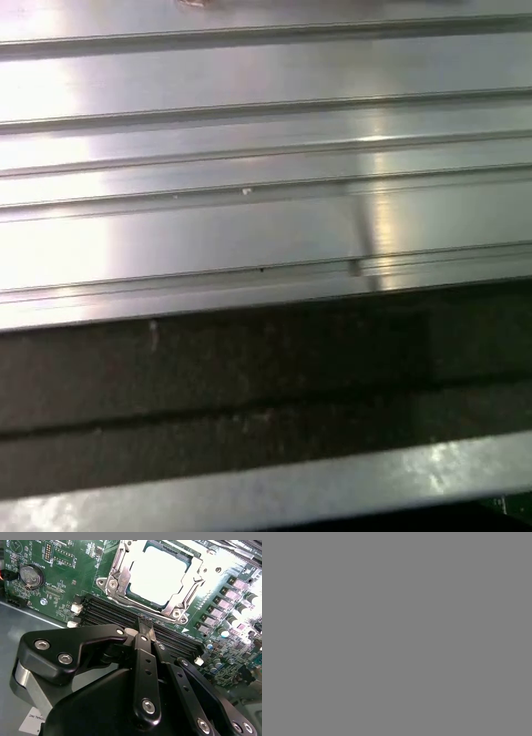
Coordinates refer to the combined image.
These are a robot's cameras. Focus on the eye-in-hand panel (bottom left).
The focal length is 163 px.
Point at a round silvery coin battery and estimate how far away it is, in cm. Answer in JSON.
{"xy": [31, 576], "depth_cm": 15.8}
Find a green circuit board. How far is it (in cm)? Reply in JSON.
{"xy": [62, 561], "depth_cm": 15.3}
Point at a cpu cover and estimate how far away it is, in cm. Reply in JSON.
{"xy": [139, 604], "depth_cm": 16.2}
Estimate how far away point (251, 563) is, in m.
0.136
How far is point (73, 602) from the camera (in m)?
0.159
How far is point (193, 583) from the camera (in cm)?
14.7
